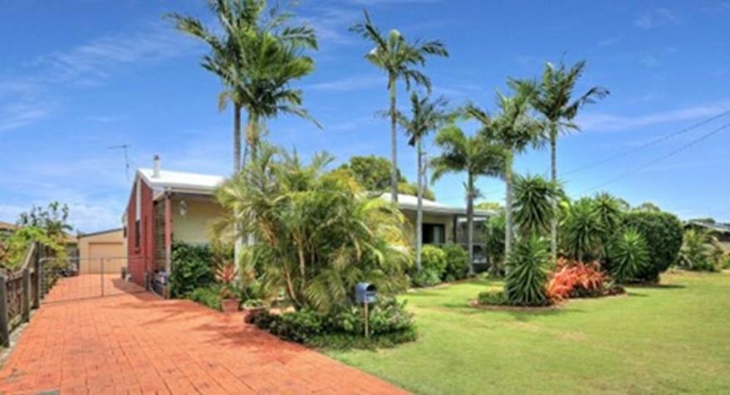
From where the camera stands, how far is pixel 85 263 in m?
29.5

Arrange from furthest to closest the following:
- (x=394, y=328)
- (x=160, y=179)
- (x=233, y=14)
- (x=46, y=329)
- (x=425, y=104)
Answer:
(x=425, y=104), (x=160, y=179), (x=233, y=14), (x=46, y=329), (x=394, y=328)

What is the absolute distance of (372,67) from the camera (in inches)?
814

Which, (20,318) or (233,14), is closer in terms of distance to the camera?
(20,318)

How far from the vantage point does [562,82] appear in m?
17.0

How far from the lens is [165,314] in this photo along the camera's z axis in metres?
11.8

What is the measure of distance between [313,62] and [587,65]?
8928 millimetres

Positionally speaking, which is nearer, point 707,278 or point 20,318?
point 20,318

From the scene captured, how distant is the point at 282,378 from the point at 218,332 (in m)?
3.60

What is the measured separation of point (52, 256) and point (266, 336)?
16.7 meters

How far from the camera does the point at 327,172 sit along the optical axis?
9484mm

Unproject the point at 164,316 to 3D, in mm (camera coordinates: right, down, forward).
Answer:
(-4467, 2649, 11602)

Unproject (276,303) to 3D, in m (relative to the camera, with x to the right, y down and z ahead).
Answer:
(-1.93, 2.32, 11.45)

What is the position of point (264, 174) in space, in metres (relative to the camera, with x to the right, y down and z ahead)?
(-1.83, -0.42, 9.52)

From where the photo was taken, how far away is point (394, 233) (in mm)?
9461

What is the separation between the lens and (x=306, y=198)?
8852mm

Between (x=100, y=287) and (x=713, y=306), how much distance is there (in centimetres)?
1917

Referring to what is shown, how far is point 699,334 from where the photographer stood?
9.09 meters

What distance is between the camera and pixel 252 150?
12766 millimetres

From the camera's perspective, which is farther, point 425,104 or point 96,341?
point 425,104

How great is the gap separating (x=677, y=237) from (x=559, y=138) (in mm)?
7034

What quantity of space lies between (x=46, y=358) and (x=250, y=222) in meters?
3.69

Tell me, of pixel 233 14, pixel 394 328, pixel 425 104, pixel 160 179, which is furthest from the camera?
pixel 425 104
